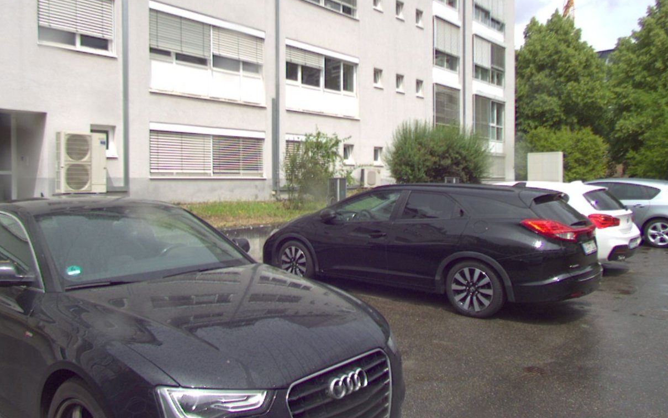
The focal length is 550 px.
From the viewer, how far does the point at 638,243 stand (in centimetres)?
898

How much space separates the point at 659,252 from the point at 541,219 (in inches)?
323

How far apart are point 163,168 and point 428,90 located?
1490cm

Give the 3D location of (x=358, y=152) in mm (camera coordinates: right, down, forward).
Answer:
(896, -2112, 21093)

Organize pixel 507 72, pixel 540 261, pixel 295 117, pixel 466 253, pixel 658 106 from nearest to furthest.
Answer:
pixel 540 261 < pixel 466 253 < pixel 295 117 < pixel 658 106 < pixel 507 72

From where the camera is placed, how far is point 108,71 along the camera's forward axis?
1265 centimetres

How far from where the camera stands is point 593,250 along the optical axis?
611 cm

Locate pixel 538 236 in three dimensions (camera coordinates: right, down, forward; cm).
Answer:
(217, 28, 615)

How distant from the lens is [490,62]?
31.0 m

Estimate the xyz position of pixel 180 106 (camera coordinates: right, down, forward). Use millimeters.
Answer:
(-4149, -2659, 14417)

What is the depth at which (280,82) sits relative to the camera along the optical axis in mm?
17581

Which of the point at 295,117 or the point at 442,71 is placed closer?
the point at 295,117

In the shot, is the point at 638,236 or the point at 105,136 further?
the point at 105,136

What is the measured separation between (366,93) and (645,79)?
27404 millimetres

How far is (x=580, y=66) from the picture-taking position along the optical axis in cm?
4012

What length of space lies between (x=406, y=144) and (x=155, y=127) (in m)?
7.68

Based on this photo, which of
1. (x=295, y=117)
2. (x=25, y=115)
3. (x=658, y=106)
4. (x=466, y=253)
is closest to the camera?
(x=466, y=253)

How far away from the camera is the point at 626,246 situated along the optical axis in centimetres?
862

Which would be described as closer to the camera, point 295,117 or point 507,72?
point 295,117

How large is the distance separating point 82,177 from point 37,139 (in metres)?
1.46

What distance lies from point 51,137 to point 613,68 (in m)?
47.1

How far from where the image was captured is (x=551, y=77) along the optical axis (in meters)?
41.7

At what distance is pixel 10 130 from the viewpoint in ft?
41.0
